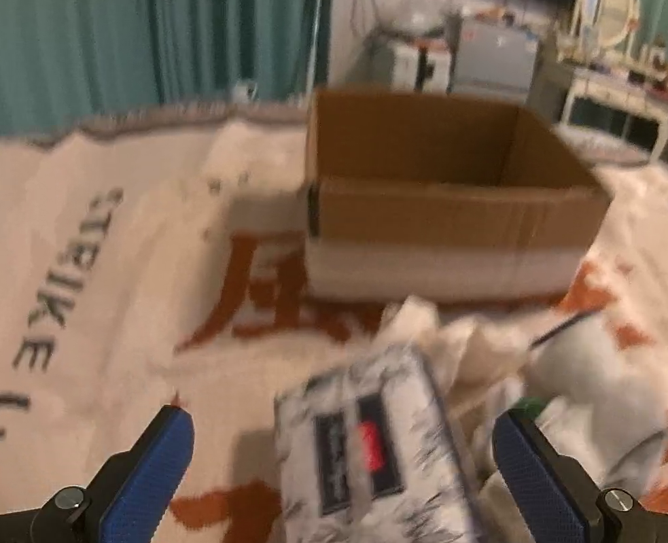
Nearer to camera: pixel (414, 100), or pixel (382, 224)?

pixel (382, 224)

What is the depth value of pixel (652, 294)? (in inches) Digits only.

13.1

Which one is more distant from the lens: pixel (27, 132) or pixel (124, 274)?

pixel (27, 132)

